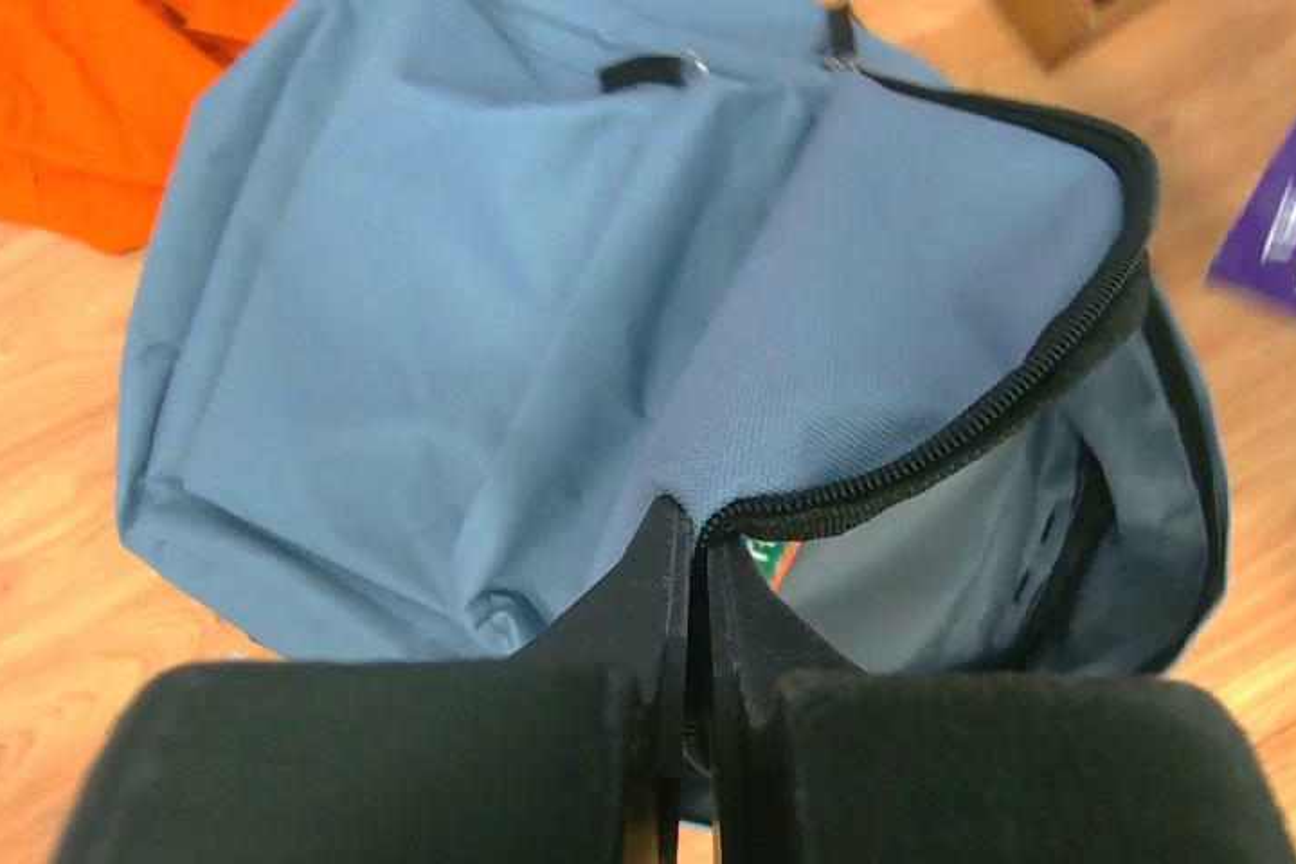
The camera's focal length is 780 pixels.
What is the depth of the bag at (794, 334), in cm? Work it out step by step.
Physical size: about 40.3 cm
Opposite edges: (132, 321), (1182, 342)
Size in pixels = sqrt((1182 - 132)^2 + (342 - 321)^2) = 1050 px
Depth = focal length * physical size / size in pixels = 780 * 40.3 / 1050 = 29.9 cm
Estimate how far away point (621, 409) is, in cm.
30.7
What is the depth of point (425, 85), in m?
0.297
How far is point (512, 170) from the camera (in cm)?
28.7
